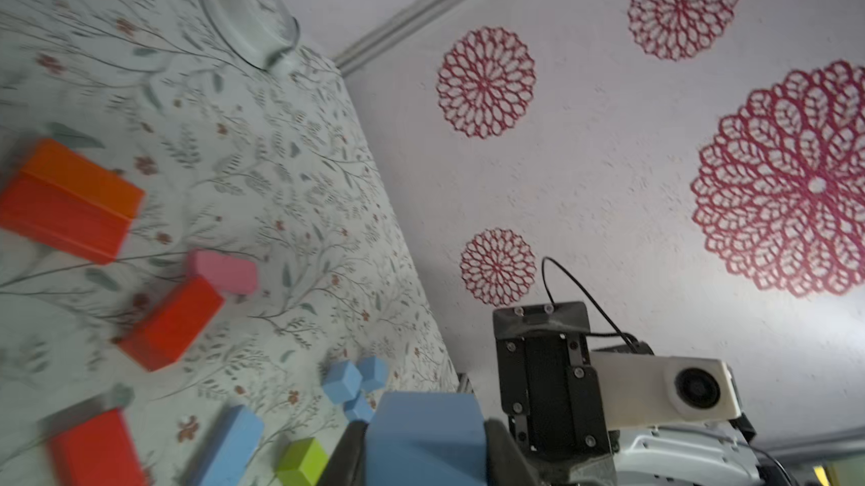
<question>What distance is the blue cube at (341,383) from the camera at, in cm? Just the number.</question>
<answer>36.8</answer>
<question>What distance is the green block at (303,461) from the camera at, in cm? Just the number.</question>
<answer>29.0</answer>
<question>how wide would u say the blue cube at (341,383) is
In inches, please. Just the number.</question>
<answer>1.7</answer>
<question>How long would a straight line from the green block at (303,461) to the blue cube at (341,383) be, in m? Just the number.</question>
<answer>0.085</answer>
